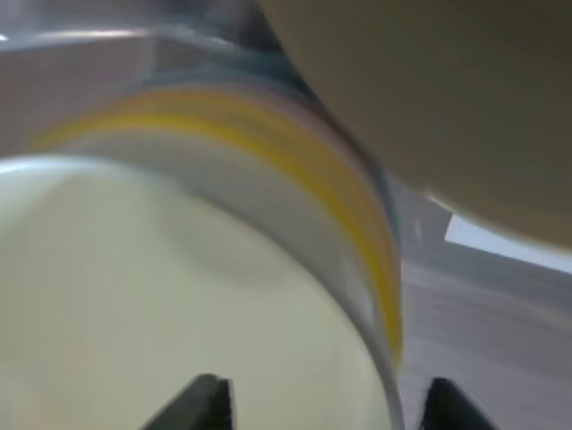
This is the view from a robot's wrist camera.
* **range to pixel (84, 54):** 23 cm
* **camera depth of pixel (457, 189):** 12 cm
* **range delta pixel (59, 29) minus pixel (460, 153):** 9 cm
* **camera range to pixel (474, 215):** 12 cm
